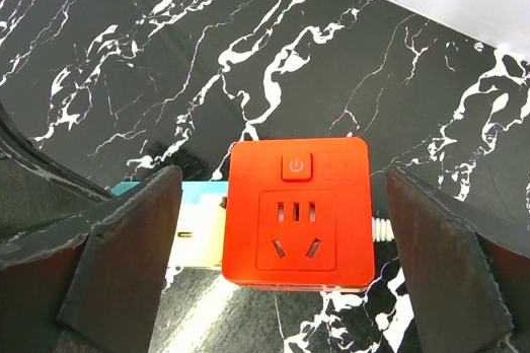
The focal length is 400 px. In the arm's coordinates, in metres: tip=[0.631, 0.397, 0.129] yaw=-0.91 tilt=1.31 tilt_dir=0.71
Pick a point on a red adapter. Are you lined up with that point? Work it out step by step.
Red adapter: at (300, 212)
Spot straight below the gripper: (286, 182)
Offset right in the image ~ 0.006 m
Offset up in the image ~ -0.012 m
Image right, in the arm's axes = (cos(yaw), sin(yaw)) = (cos(-0.91), sin(-0.91)) = (0.614, -0.790)
Image up, in the arm's axes = (-sin(yaw), cos(yaw)) = (0.790, 0.614)
Move = offset right * image right + offset up * image up = 0.006 * (0.614, -0.790) + (-0.012) * (0.790, 0.614) = (-0.006, -0.012) m
New position = tip + move = (0.631, 0.397) + (-0.006, -0.012) = (0.625, 0.385) m
Distance to move = sqrt((-0.006)**2 + (-0.012)**2) = 0.013 m
Lined up (within 0.02 m)? 0.013 < 0.02, so yes
